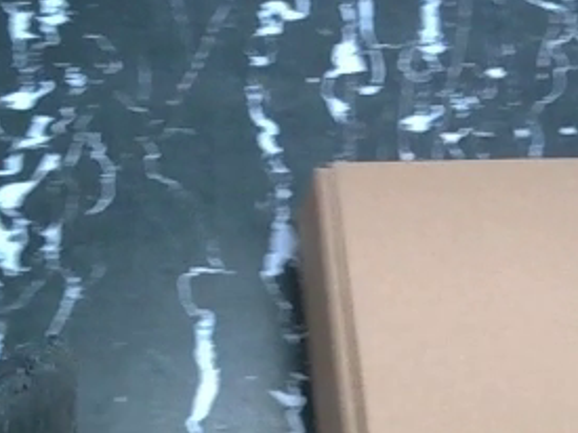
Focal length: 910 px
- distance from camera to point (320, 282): 14.5 in.
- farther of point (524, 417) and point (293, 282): Point (293, 282).
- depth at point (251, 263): 16.4 in.
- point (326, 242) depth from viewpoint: 14.3 in.
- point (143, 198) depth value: 16.5 in.
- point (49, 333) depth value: 15.4 in.
